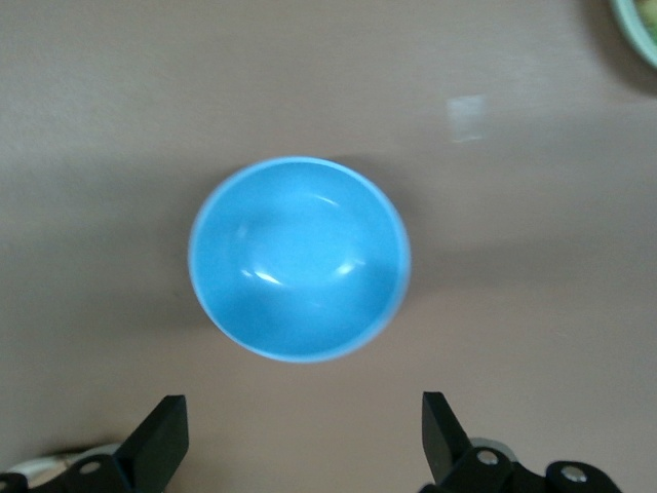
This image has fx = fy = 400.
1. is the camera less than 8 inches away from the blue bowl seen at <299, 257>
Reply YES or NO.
NO
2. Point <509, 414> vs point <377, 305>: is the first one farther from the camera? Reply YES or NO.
YES
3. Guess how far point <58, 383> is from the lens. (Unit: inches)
Approximately 12.8 inches.
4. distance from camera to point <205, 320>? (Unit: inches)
12.4 inches.
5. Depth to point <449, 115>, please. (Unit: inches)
Point <449, 115> sits about 10.9 inches away.
